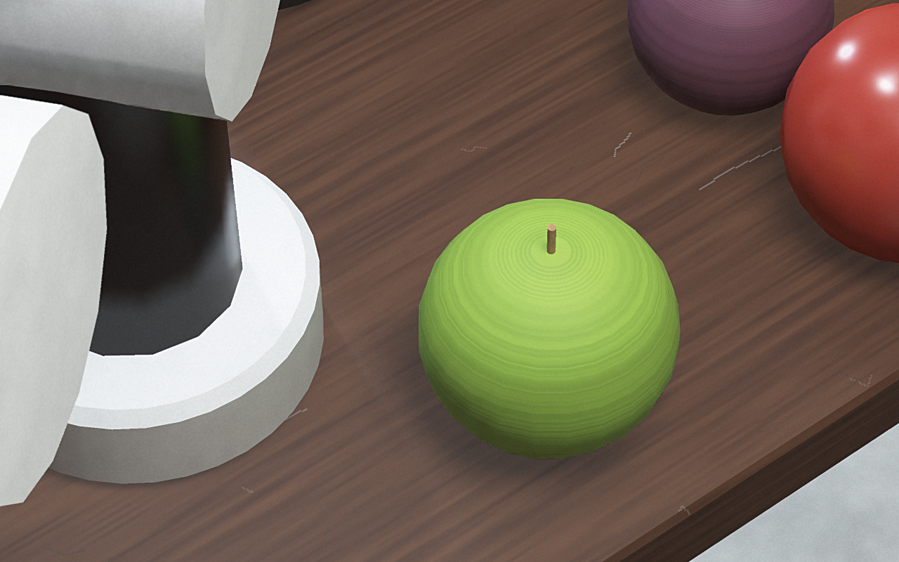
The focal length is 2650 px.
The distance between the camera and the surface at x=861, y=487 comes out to 1.64m.
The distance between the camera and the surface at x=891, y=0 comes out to 0.91m.
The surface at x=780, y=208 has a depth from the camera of 0.85m.
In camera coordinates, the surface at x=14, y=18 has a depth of 0.65m.
